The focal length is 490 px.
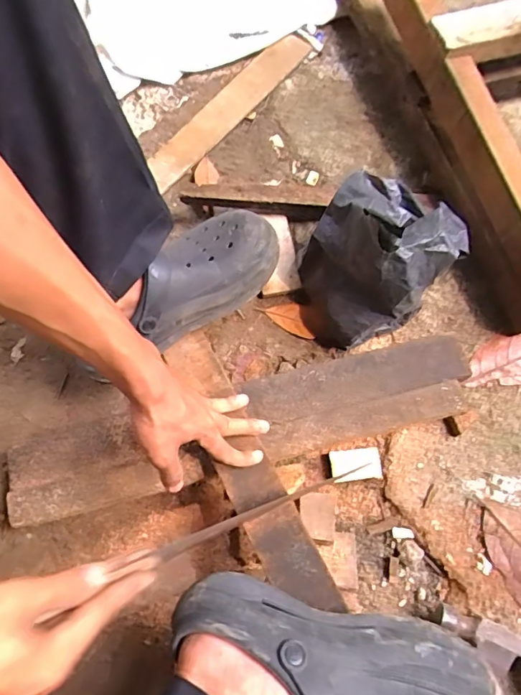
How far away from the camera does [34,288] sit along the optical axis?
1.014 feet

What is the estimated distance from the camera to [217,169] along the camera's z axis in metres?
0.767

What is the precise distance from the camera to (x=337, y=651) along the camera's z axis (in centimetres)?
37.6

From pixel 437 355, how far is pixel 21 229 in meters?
0.485

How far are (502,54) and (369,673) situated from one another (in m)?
0.775

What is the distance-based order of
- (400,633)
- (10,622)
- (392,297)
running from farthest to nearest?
(392,297), (400,633), (10,622)

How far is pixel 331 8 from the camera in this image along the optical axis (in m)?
0.852

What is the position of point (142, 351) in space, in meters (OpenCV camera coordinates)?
(-0.094, 0.003, 0.388)

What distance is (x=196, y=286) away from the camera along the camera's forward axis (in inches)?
21.18

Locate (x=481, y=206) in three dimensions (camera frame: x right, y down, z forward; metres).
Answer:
(0.297, -0.189, 0.655)

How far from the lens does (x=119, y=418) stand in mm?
586

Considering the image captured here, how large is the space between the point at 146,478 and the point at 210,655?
21.2 centimetres

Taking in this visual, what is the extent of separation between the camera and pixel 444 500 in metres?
0.592

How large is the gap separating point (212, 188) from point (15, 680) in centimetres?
57.1

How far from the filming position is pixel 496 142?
61.7 cm

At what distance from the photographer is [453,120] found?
2.190 feet

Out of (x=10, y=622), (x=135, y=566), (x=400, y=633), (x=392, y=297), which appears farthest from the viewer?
(x=392, y=297)

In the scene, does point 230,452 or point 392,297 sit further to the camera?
point 392,297

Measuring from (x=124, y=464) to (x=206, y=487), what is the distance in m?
0.106

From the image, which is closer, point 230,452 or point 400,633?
point 400,633

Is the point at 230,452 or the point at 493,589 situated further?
the point at 493,589

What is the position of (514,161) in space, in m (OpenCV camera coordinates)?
(0.320, -0.234, 0.614)

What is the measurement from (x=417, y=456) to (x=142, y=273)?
0.397 metres
